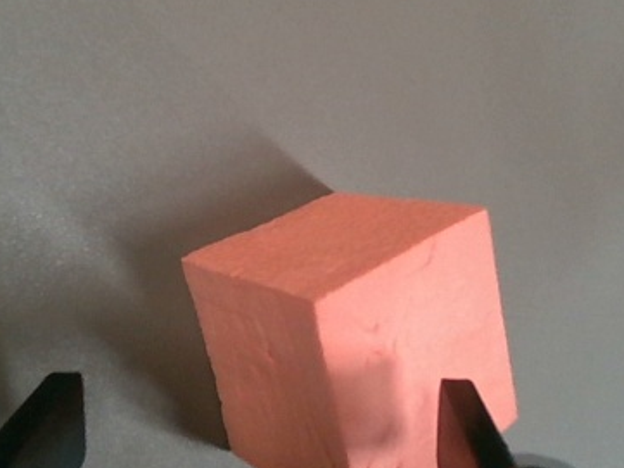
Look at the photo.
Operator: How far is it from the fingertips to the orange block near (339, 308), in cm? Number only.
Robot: 4.9
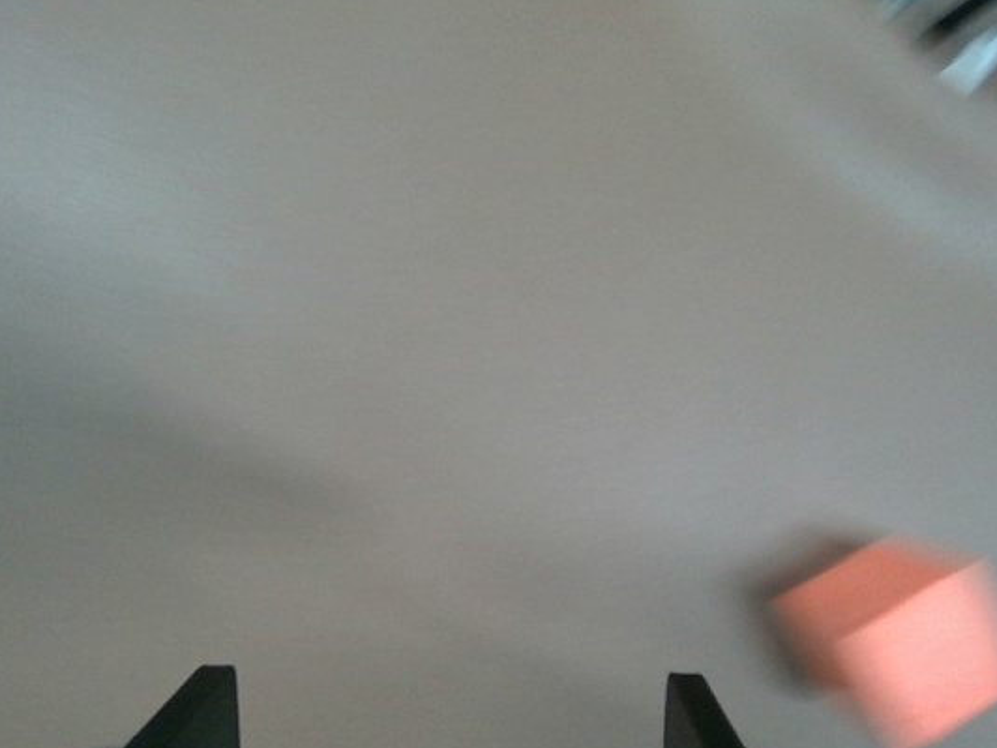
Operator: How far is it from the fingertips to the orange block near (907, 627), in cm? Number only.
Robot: 23.6
